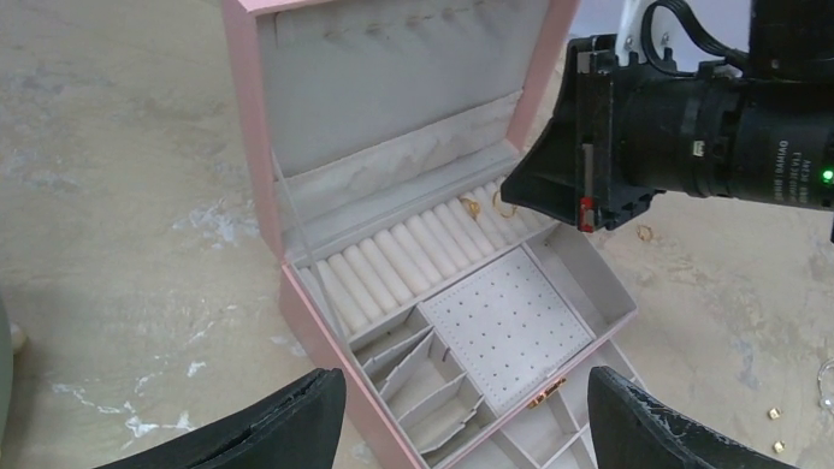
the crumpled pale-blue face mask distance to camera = Crumpled pale-blue face mask not visible
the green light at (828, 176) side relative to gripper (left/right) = Right
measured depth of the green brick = Not in frame
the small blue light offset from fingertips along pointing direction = Not in view
